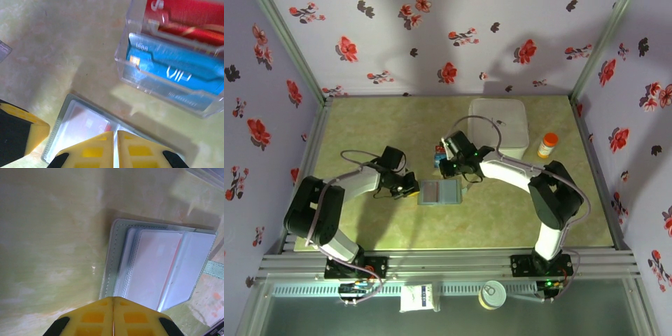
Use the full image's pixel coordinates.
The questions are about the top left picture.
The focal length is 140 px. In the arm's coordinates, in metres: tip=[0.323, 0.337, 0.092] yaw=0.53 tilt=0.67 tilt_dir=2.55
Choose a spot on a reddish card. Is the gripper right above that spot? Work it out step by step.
Reddish card: pixel (89, 122)
Spot straight below the gripper: (135, 124)
Gap right in the picture ≈ -0.057 m
Gap up in the picture ≈ 0.002 m
Picture right, in the arm's axes = (cos(yaw), sin(yaw)) = (cos(0.53), sin(0.53)) = (0.863, 0.506)
Picture up, in the arm's axes = (-sin(yaw), cos(yaw)) = (-0.506, 0.863)
Move = gap right × picture right + gap up × picture up = -0.057 × (0.863, 0.506) + 0.002 × (-0.506, 0.863) = (-0.050, -0.027) m
Target = tip + move = (0.323, 0.337) + (-0.050, -0.027) = (0.273, 0.310) m
Distance to move = √((-0.050)² + (-0.027)²) = 0.057 m
Lined up (within 0.02 m)? 0.057 ≥ 0.02, so no
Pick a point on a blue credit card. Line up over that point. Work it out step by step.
Blue credit card: pixel (168, 70)
Spot straight below the gripper: (135, 124)
Gap right in the picture ≈ 0.039 m
Gap up in the picture ≈ 0.053 m
Picture right, in the arm's axes = (cos(yaw), sin(yaw)) = (cos(0.53), sin(0.53)) = (0.863, 0.506)
Picture up, in the arm's axes = (-sin(yaw), cos(yaw)) = (-0.506, 0.863)
Move = gap right × picture right + gap up × picture up = 0.039 × (0.863, 0.506) + 0.053 × (-0.506, 0.863) = (0.007, 0.065) m
Target = tip + move = (0.323, 0.337) + (0.007, 0.065) = (0.330, 0.402) m
Distance to move = √(0.007² + 0.065²) = 0.065 m
Lined up before the move (within 0.02 m)? 0.065 ≥ 0.02, so no
